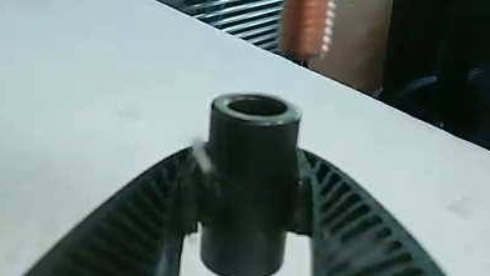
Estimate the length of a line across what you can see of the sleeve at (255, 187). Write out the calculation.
Real size ≈ 2.3 cm
Edge pixels: (197, 187), (298, 187)
Size in pixels = 298 - 197 = 101 px
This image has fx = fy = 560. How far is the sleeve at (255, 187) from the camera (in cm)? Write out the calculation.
Distance from the camera = focal length · real size / size in pixels = 560 · 2.3 / 101 = 12.8 cm
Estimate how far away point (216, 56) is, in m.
0.552
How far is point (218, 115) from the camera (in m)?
0.127
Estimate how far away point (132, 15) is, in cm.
62.2
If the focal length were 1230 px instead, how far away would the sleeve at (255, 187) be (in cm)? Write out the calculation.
Distance from the camera = focal length · real size / size in pixels = 1230 · 2.3 / 101 = 28.0 cm
